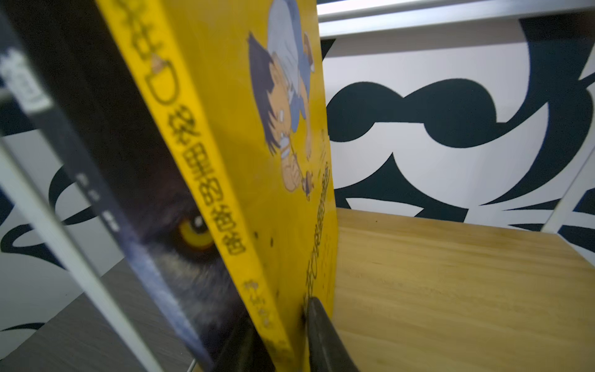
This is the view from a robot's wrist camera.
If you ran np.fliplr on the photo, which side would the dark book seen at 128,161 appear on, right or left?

right

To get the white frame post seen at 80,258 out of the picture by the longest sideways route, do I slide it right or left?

right

